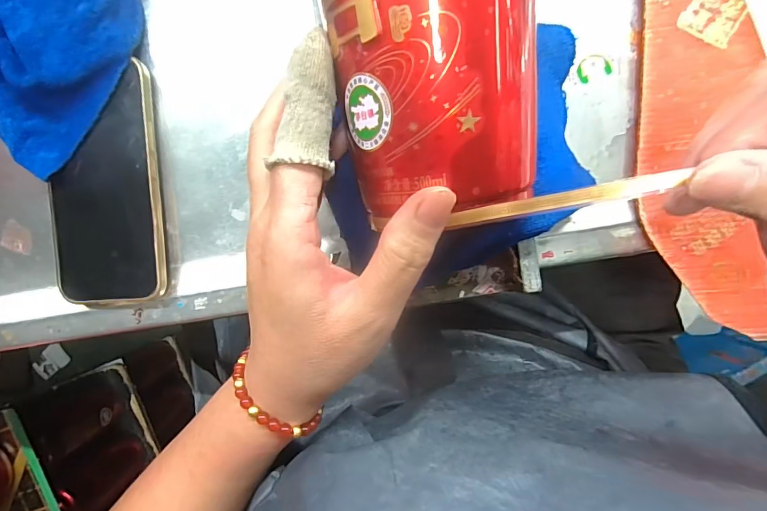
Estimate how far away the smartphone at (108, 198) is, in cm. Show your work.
Opposite edges: (132, 59), (152, 300)
Physical size across the view: about 16.4 cm
Size in the image = sqrt((152 - 132)^2 + (300 - 59)^2) = 242 px
Focal length: about 420 px
Distance from the camera = focal length * physical size / size in the image = 420 * 16.4 / 242 = 28.5 cm
